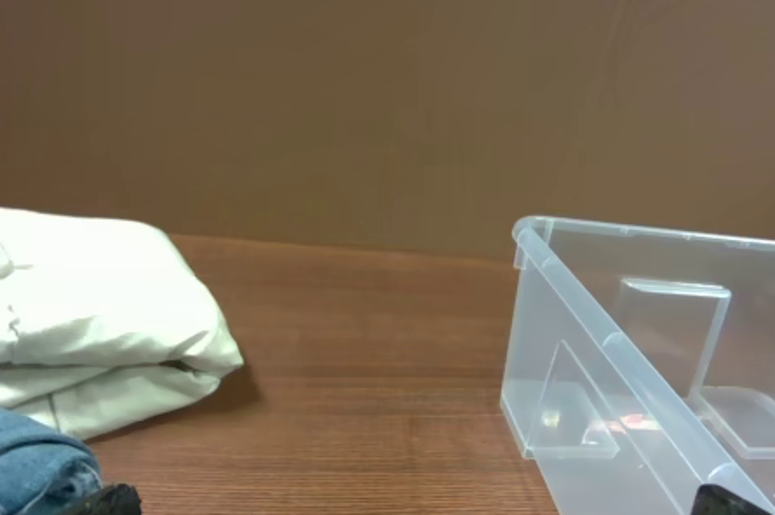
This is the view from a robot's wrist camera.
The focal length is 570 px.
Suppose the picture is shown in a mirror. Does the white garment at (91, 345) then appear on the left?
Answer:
No.
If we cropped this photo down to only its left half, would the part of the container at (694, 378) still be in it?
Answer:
No.
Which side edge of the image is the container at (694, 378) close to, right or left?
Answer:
Right.
